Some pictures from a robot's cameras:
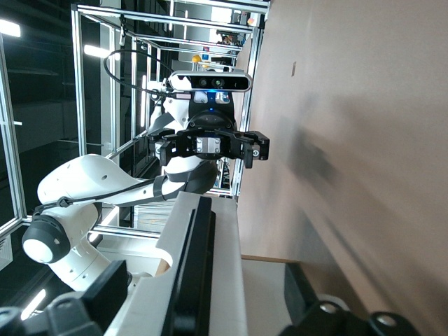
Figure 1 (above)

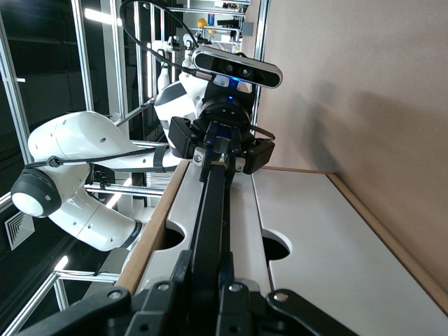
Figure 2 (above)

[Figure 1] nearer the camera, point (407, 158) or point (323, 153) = point (407, 158)
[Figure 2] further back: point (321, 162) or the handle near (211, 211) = point (321, 162)
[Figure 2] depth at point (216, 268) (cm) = 13.8
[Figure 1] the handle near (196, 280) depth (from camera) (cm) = 18.0
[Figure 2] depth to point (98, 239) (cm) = 65.5
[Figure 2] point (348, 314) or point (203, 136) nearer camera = point (348, 314)
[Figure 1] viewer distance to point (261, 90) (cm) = 104.8
